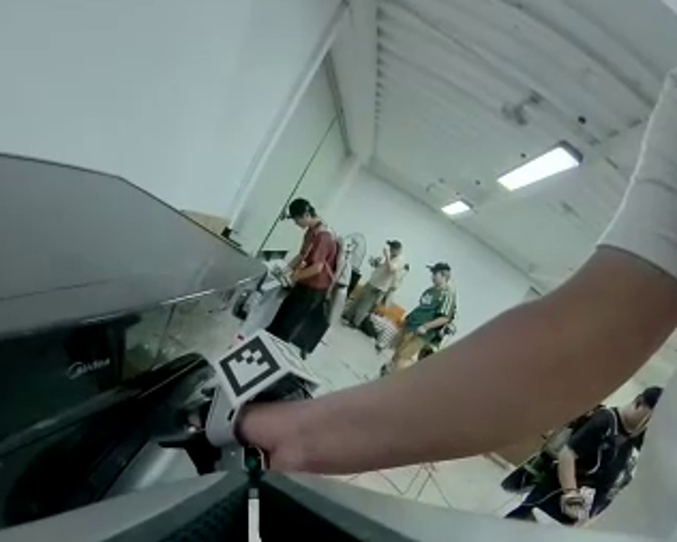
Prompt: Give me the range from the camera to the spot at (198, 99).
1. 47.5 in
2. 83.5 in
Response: 1

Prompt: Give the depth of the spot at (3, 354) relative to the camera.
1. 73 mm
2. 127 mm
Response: 2

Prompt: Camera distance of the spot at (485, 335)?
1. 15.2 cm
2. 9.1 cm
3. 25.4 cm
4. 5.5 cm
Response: 3

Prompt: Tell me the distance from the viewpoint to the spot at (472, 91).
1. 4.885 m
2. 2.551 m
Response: 2

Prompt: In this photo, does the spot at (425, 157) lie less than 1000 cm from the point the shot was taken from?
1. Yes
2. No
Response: 1

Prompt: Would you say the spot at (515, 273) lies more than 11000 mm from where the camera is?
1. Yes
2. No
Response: 2

